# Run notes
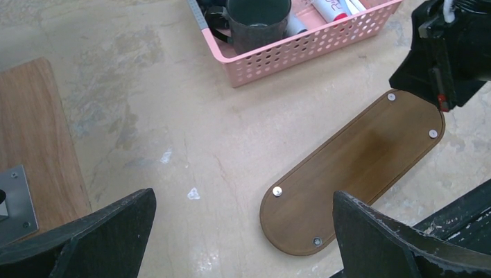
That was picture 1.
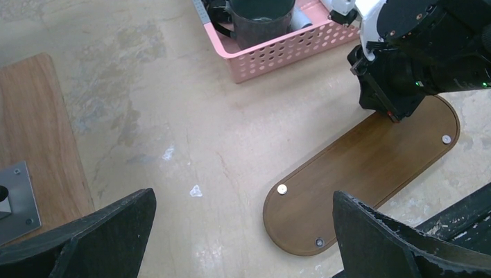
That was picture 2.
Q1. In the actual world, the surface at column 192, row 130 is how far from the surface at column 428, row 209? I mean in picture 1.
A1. Around 351 mm, point to point.

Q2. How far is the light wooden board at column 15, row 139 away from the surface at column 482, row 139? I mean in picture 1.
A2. About 687 mm.

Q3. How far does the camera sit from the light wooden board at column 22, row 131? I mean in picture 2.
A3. It's roughly 445 mm from the lens.

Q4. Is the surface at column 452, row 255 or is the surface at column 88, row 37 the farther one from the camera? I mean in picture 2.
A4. The surface at column 88, row 37 is the more distant one.

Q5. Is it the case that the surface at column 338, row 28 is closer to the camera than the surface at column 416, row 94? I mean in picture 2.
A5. No.

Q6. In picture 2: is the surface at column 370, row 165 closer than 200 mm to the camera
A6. No.

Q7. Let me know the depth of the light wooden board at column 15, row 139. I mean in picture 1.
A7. Somewhere near 445 mm.

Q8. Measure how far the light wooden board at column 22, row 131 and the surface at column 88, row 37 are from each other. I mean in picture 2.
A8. That's roughly 184 mm.

